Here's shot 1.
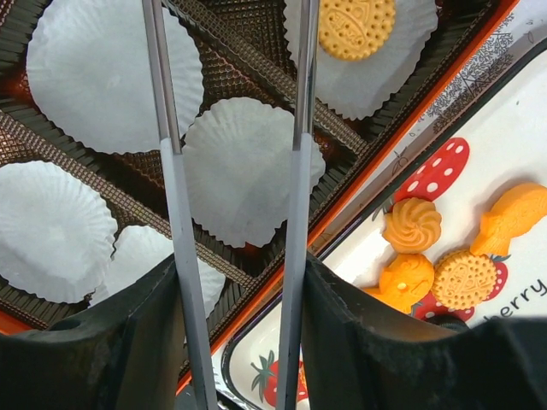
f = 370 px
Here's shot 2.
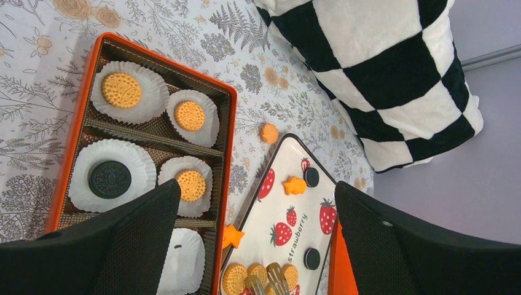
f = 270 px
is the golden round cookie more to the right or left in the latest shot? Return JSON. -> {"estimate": "left"}
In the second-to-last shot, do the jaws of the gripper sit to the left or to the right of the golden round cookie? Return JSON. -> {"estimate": "left"}
